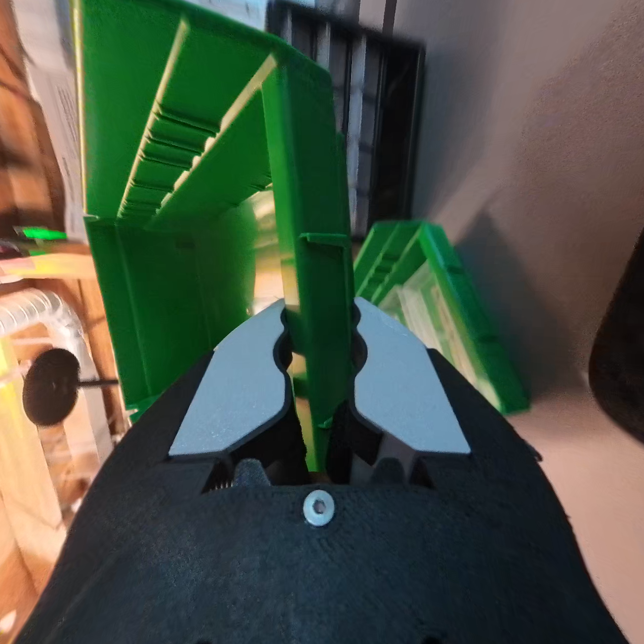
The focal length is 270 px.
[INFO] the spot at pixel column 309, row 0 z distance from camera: 341 cm
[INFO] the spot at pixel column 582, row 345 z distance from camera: 20 cm
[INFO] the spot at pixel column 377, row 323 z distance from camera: 11 cm
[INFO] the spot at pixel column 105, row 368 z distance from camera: 456 cm
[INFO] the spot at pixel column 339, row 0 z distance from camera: 163 cm
